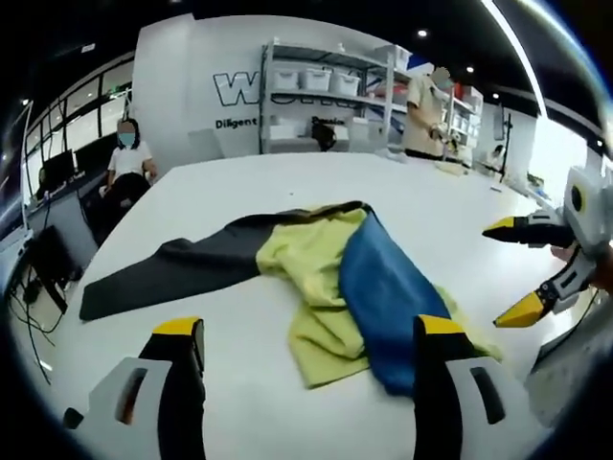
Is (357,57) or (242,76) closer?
(357,57)

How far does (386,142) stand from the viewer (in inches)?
89.87

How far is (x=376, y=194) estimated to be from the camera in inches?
21.35

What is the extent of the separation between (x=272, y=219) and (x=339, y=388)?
281 mm

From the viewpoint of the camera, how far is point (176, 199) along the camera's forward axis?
46.7cm

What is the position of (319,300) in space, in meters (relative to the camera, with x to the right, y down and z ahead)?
(0.008, 0.073, 0.204)

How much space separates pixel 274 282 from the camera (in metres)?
0.250

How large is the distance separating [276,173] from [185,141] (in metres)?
2.054

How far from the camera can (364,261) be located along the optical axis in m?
0.248

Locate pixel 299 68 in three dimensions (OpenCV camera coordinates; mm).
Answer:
(-156, -2083, 2017)

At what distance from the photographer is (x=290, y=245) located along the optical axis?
0.272m

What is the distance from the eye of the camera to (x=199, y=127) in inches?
77.31

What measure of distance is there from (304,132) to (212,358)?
2.494 m

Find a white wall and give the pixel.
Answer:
(182,67)

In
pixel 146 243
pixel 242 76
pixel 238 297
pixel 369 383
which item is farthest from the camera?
pixel 242 76

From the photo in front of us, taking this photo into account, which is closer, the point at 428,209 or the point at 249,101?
the point at 428,209

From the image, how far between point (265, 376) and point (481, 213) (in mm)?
726

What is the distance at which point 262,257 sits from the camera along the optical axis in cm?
26.3
